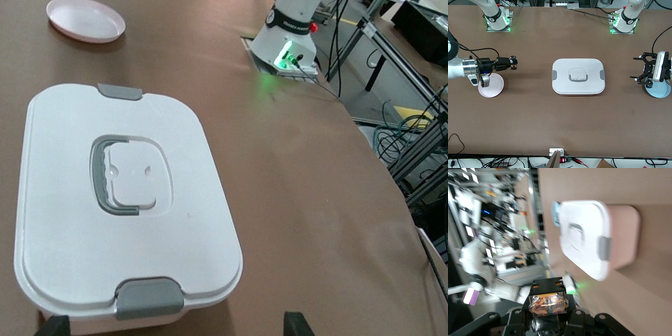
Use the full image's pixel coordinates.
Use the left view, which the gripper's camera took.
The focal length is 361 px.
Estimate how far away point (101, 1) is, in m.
1.012
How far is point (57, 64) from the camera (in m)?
0.765
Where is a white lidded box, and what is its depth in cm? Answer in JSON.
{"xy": [124, 207], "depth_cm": 41.8}
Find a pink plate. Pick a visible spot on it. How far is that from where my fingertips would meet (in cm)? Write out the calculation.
Where the fingertips would meet: pixel (179, 320), depth ≈ 16.4 cm
Pink plate: pixel (84, 18), depth ≈ 90.1 cm
Ahead = object depth - fingertip depth = 90.1 - 16.4 = 73.7 cm
Right of the fingertips ≈ -28.4 cm
Down from the fingertips ≈ -47.9 cm
Total distance = √(ahead² + right² + down²) = √(73.7² + (-28.4)² + (-47.9)²) = 92.4 cm
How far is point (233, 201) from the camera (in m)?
0.682
